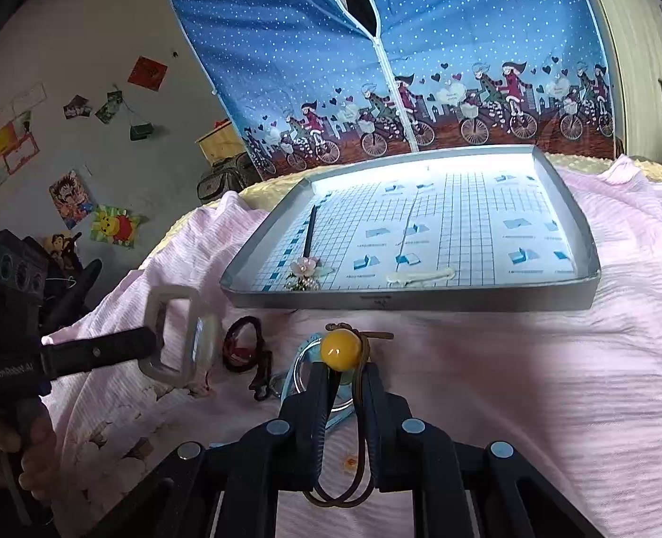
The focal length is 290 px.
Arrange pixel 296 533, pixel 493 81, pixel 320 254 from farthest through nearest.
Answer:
1. pixel 493 81
2. pixel 320 254
3. pixel 296 533

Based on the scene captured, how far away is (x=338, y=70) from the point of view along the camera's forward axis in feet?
2.772

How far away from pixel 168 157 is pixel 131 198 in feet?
1.570

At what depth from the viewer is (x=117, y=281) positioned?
168.8 cm

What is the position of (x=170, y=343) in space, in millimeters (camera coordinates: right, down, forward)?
(-181, 78, 282)

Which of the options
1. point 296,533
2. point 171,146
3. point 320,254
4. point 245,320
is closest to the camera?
point 296,533

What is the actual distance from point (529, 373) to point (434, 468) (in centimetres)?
11.9

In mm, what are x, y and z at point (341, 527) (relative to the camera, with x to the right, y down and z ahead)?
(3, 127, 101)

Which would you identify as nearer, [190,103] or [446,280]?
[446,280]

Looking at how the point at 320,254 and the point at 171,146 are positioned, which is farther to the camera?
the point at 171,146

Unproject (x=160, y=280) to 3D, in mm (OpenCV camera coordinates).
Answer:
(-261, 12, 391)

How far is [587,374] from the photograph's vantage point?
0.363 feet

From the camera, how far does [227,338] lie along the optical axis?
0.892 ft

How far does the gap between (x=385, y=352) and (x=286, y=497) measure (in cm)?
11.2

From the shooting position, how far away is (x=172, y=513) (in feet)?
0.127

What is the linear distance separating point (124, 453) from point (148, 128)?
96.45 inches

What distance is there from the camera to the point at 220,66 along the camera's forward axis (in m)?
0.992

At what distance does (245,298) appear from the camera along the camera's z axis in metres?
0.279

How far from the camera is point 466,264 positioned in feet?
0.738

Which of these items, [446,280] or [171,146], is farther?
[171,146]

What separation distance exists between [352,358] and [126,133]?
2.509 metres

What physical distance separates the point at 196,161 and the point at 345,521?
8.756ft

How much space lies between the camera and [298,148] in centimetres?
114.3
